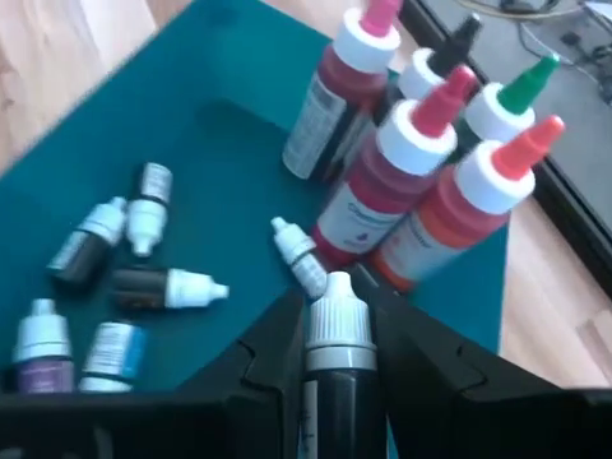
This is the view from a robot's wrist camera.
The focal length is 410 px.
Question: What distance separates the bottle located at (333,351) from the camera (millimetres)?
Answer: 85

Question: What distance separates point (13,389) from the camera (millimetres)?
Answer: 146

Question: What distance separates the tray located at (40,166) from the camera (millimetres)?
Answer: 145

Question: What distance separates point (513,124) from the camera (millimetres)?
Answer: 182

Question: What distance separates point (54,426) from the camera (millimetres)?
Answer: 36

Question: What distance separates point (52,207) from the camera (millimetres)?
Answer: 159

